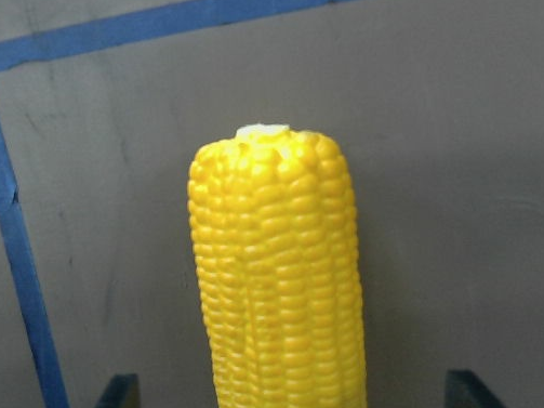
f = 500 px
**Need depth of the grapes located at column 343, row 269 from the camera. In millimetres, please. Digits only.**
Grapes not found

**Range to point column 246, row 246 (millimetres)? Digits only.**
139

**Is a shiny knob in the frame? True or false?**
False

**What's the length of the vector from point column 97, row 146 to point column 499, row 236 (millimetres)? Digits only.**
147

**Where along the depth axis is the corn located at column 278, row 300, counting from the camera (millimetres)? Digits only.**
141

